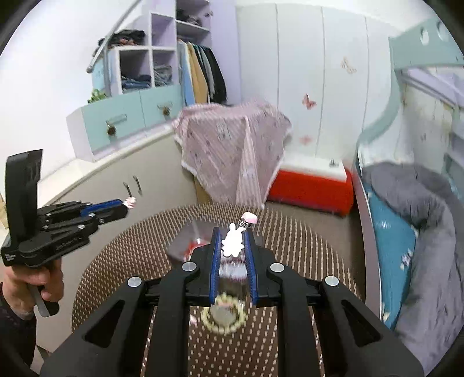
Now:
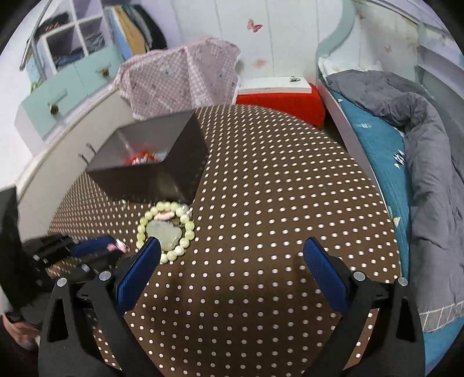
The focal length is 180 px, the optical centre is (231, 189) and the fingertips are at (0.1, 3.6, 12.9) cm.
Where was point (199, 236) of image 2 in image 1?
[247, 323]
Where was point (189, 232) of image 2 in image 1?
[242, 320]
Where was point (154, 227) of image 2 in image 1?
[217, 310]
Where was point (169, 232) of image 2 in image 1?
[228, 315]
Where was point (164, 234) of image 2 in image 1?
[224, 316]
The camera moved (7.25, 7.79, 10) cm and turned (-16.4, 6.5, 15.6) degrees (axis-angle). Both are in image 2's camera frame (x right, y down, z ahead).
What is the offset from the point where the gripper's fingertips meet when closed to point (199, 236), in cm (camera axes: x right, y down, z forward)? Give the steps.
Match in image 1: (247, 323)
Lens distortion: too large to triangulate
Depth by eye ≈ 16.8 cm
Right of the camera ≈ -3.1 cm
Down from the camera ≈ 4.6 cm
From the fingertips = (right, down, depth) - fingertips = (-3.1, 4.6, 16.8) - (0.1, 3.6, 12.9) = (-3.2, 1.0, 3.9) cm
Between the fingers? no
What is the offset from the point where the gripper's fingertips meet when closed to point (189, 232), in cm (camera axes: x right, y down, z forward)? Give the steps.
Match in image 1: (242, 320)
Lens distortion: too large to triangulate
Depth by eye ≈ 16.4 cm
Right of the camera ≈ -4.0 cm
Down from the camera ≈ 4.1 cm
From the fingertips = (right, down, depth) - fingertips = (-4.0, 4.1, 16.4) - (0.1, 3.6, 12.9) = (-4.1, 0.5, 3.5) cm
Between the fingers? no
